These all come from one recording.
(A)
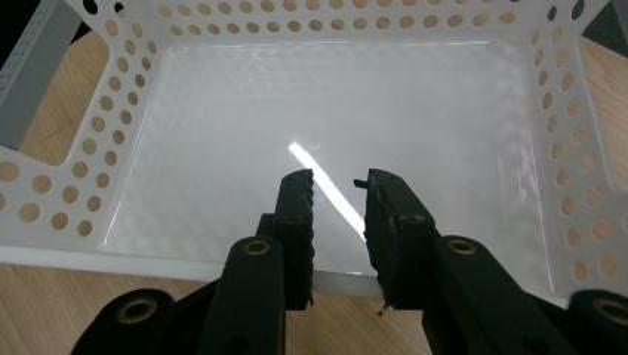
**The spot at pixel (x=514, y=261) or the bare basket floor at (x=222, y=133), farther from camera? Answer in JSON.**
{"value": "bare basket floor at (x=222, y=133)"}

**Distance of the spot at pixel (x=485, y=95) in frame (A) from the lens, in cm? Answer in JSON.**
{"value_cm": 19.1}

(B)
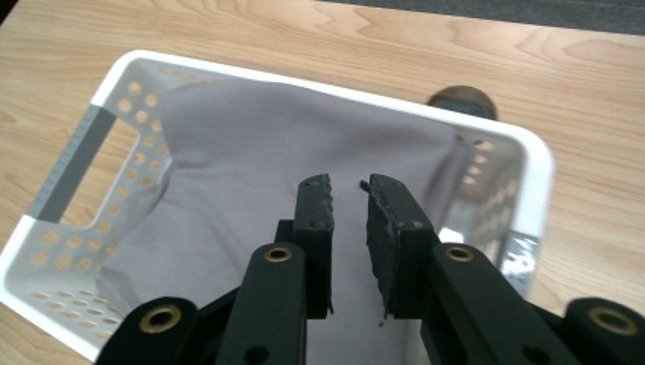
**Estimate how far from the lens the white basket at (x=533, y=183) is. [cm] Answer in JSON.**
{"value_cm": 13.9}

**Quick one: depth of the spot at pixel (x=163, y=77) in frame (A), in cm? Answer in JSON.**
{"value_cm": 23.3}

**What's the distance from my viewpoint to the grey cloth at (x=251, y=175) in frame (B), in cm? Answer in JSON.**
{"value_cm": 23.1}

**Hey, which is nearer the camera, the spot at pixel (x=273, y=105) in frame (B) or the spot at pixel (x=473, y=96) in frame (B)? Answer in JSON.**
{"value": "spot at pixel (x=273, y=105) in frame (B)"}

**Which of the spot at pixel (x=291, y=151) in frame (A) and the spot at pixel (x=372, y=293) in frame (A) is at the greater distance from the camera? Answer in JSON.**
{"value": "spot at pixel (x=291, y=151) in frame (A)"}

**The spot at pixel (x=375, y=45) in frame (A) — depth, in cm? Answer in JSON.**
{"value_cm": 21.6}

